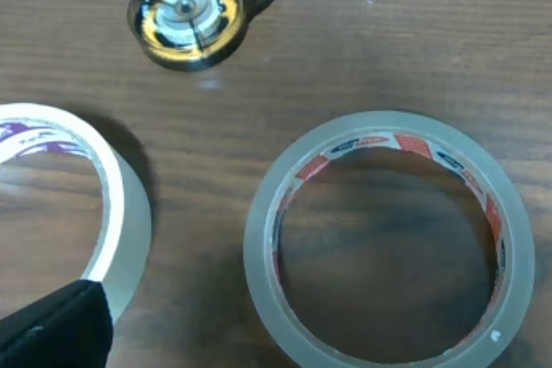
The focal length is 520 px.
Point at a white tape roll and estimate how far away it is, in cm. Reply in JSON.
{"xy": [393, 130], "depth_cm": 18.7}
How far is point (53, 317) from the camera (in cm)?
8.1
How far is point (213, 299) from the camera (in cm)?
17.4
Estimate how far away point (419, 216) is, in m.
0.185
